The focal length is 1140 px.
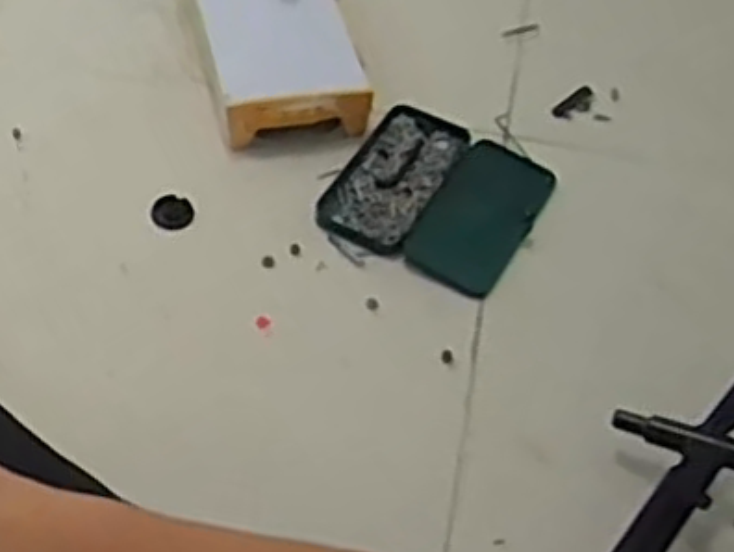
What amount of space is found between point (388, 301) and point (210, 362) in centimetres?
23.6

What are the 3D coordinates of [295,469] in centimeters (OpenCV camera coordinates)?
(-8.1, 21.9, 129.1)

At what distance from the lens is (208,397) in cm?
131.1

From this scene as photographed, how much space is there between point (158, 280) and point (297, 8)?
0.493 meters

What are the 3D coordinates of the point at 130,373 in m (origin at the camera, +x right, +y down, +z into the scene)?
(-0.282, 0.117, 1.341)

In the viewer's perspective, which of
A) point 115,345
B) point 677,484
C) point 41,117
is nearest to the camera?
point 677,484

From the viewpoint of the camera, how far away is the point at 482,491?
4.096 feet

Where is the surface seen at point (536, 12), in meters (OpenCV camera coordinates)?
(0.243, -0.389, 1.753)

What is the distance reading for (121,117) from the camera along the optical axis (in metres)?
1.564

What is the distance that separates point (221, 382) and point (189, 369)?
0.042m

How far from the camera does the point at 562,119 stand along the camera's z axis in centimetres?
170.3

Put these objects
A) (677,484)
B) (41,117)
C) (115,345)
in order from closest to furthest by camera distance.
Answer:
(677,484)
(115,345)
(41,117)

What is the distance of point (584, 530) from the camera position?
120.2 cm

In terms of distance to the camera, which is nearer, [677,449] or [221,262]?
[677,449]

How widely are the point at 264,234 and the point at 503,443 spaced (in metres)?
0.405

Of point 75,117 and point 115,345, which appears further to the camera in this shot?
point 75,117

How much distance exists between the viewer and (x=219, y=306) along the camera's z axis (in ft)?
4.483

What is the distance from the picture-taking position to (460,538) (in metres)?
1.232

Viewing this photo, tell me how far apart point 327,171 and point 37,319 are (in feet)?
1.428

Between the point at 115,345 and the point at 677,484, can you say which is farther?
the point at 115,345

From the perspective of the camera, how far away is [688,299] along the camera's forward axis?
1.584 metres

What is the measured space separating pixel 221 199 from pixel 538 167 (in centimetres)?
42.5

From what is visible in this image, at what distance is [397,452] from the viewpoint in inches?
50.18
